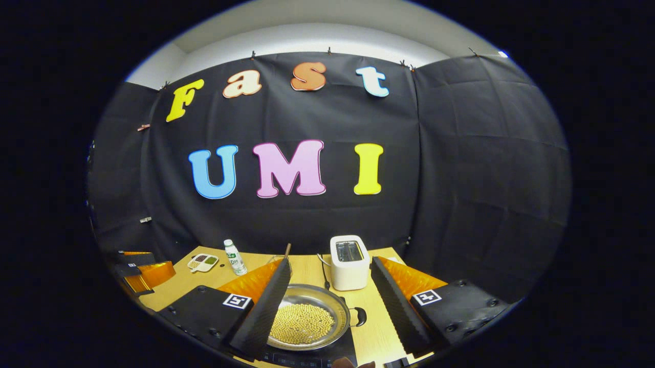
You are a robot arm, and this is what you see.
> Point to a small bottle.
(234,257)
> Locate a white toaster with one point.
(349,260)
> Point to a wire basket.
I can't find the wire basket in this picture.
